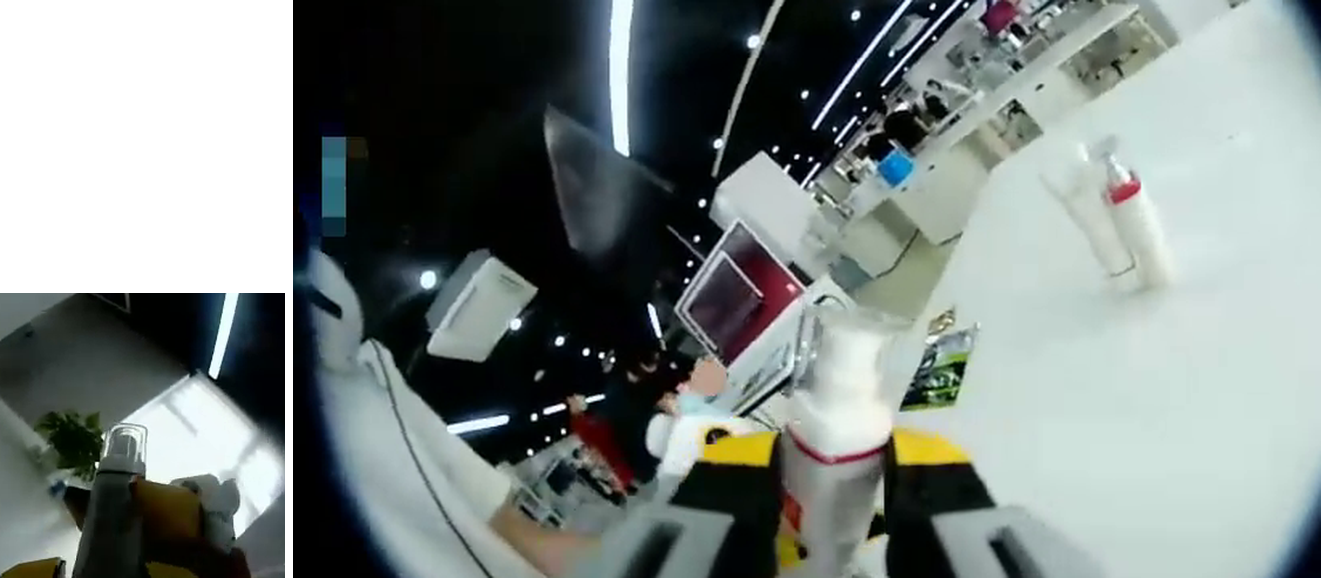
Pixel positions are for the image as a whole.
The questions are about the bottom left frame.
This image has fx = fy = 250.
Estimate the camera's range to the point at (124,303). Around 318.3 cm
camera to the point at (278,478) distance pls Around 251.2 cm
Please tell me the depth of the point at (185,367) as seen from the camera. Around 298.7 cm
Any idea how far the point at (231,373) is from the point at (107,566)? Around 297.9 cm
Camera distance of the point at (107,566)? Around 9.2 cm
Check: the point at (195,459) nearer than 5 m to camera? Yes
